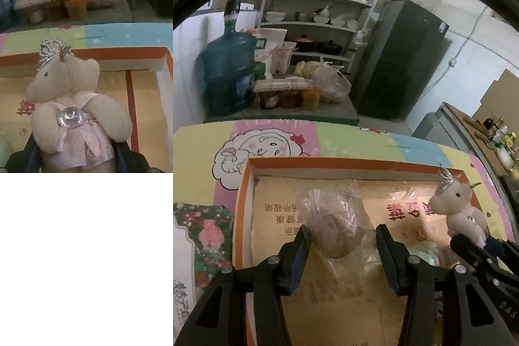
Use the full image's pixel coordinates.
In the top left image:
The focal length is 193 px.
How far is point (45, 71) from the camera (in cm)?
13.2
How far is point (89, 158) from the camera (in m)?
0.097
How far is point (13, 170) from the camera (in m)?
0.078
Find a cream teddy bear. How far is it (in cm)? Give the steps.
Position in the image: (77, 122)
Opposite edges: (32, 129), (126, 111)
Apparent span = √((126 − 32)² + (129 − 111)²) = 96 px
Physical span ≈ 5.4 cm
Distance from the camera = focal length × physical span / apparent span = 193 × 5.4 / 96 = 10.9 cm
